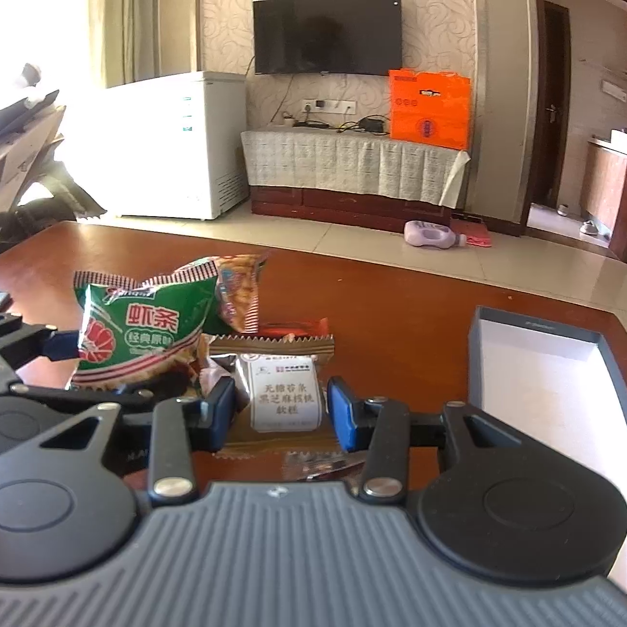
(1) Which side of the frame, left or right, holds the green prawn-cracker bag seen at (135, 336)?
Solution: left
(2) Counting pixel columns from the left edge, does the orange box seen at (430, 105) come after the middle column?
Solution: yes
